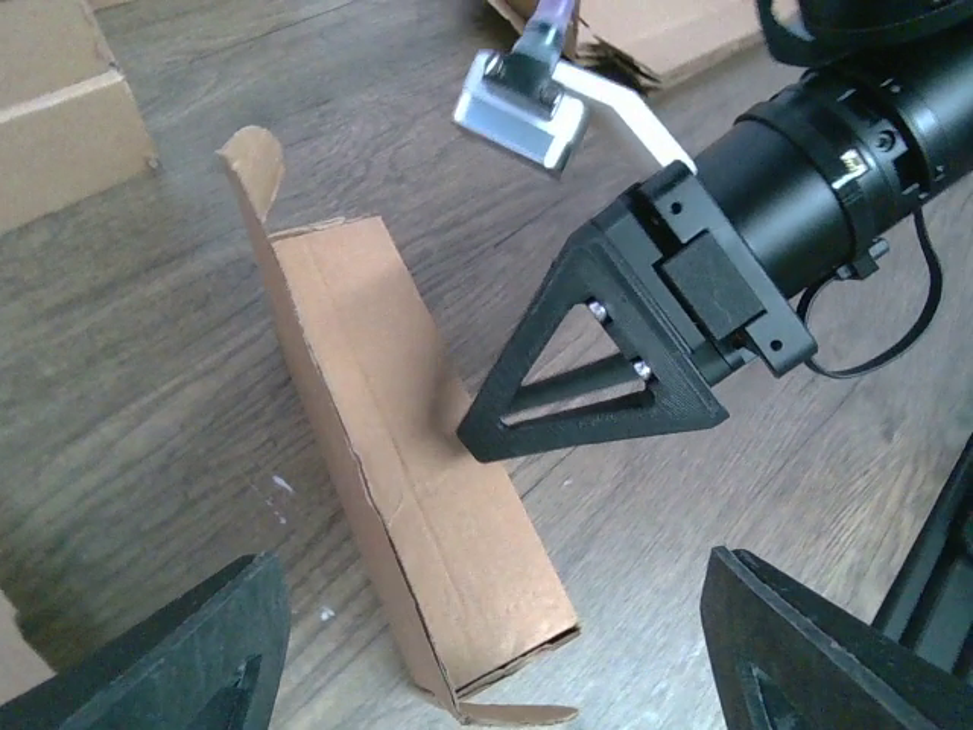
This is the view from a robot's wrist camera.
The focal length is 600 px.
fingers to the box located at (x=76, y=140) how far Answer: ~334 mm.
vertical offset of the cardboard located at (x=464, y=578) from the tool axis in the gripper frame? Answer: Down: 70 mm.
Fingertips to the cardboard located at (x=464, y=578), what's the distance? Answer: ~103 mm.
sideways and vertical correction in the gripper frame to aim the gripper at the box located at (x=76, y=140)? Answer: Left: 214 mm / up: 51 mm.
